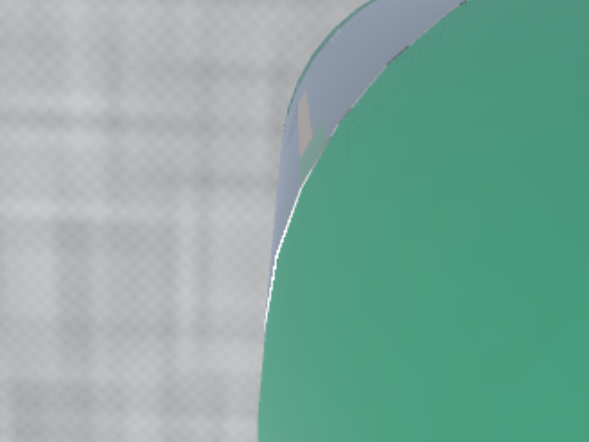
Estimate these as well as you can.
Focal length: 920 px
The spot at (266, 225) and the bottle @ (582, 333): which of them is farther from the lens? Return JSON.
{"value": "spot at (266, 225)"}
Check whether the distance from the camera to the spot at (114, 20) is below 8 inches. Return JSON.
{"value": true}
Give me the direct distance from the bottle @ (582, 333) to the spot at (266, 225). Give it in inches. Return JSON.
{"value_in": 4.9}
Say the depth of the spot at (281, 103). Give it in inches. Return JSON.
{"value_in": 5.9}
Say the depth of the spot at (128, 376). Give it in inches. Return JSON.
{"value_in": 6.3}
